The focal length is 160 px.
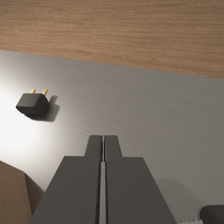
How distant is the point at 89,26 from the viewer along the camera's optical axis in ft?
5.721

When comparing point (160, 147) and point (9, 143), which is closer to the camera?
point (160, 147)

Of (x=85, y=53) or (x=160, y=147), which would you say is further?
(x=85, y=53)

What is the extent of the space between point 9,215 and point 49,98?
15.8 cm

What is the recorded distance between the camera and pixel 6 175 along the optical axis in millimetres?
145

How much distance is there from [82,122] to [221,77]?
3.745 feet

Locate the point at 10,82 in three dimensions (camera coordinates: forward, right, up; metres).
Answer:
(0.281, -0.186, 0.053)

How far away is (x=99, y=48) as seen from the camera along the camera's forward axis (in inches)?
57.80

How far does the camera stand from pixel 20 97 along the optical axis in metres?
0.254

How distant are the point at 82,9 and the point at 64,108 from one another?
87.87 inches

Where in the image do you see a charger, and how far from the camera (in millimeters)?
(33, 102), 214 millimeters

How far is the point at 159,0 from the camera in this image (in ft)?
5.900

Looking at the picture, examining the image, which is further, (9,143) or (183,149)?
(9,143)

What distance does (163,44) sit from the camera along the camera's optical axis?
134.8 centimetres

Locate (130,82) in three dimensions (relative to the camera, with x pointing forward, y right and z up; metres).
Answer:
(0.233, 0.026, 0.041)

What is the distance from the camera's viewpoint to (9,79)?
0.289 meters

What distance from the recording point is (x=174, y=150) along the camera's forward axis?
0.558 ft

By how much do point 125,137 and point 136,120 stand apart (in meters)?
0.025
